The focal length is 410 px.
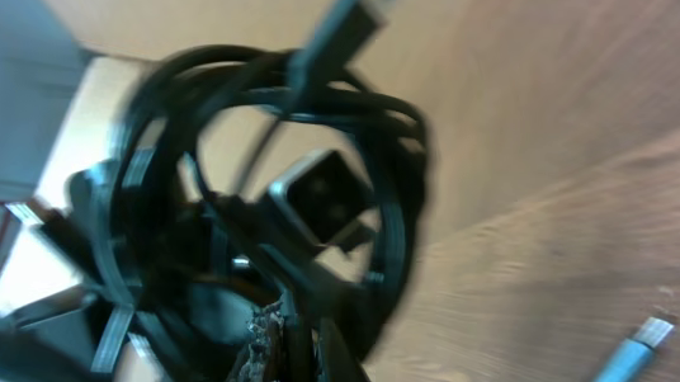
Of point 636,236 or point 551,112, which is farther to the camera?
point 551,112

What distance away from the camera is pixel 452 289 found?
53.0cm

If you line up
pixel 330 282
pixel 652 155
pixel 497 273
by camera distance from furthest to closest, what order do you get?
1. pixel 497 273
2. pixel 652 155
3. pixel 330 282

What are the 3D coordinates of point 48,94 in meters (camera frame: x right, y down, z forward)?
(-2.143, -0.709, 2.851)

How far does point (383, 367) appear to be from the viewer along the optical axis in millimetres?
849

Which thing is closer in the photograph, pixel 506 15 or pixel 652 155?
pixel 652 155

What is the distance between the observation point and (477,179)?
49.3 centimetres

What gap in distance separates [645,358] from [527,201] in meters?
0.162

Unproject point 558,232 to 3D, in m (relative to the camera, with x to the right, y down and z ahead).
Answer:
(0.167, 0.032, 0.328)

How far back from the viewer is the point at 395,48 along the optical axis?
0.774 meters

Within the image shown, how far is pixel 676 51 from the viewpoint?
24.3 centimetres

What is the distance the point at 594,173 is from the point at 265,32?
63.7cm

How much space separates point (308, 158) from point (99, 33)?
2.674 ft

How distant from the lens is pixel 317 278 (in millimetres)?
146

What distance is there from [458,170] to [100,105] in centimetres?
79.6

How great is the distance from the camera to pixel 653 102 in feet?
0.831

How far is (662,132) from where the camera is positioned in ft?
0.803

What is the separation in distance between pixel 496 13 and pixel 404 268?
0.464 metres

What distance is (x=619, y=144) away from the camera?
0.907ft

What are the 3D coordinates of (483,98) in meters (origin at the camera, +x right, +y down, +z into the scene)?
(0.171, -0.111, 0.504)

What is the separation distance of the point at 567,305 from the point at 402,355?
46.3 cm

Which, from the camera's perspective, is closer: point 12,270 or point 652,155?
point 652,155

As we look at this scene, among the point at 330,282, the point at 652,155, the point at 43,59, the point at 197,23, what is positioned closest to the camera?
the point at 330,282
